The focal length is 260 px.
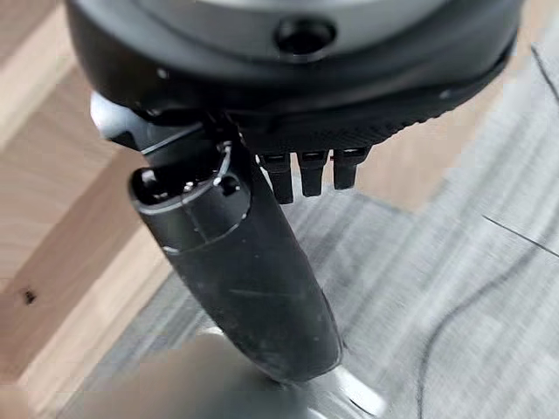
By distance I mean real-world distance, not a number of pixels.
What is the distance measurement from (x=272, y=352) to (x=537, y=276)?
592mm

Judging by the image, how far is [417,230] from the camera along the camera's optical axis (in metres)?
0.532

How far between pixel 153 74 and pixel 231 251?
5.2 cm

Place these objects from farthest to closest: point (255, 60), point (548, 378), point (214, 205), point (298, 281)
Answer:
point (548, 378) → point (298, 281) → point (214, 205) → point (255, 60)

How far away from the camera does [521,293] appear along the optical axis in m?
0.472

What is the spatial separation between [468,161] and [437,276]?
24.9 centimetres

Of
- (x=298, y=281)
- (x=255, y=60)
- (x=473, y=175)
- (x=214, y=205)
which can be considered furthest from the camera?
(x=473, y=175)

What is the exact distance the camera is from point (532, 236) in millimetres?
494

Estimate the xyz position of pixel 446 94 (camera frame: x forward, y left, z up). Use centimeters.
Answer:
(5.5, -3.5, 2.6)

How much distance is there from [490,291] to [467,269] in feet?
0.167

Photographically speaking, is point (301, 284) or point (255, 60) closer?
point (255, 60)

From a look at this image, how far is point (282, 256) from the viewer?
0.094 metres

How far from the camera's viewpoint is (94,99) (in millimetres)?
62

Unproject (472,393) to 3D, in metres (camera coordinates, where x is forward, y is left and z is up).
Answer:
(0.445, -0.328, -0.297)

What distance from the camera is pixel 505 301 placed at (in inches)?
18.64

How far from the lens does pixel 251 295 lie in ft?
0.319

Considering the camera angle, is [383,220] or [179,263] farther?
[383,220]

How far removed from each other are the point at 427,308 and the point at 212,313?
0.512 metres

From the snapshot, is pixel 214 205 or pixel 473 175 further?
pixel 473 175

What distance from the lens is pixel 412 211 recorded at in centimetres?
54.2

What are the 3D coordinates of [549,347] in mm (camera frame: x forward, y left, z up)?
(440, -461, -221)

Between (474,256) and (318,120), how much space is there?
1.904 ft

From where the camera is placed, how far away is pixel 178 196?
0.073 metres
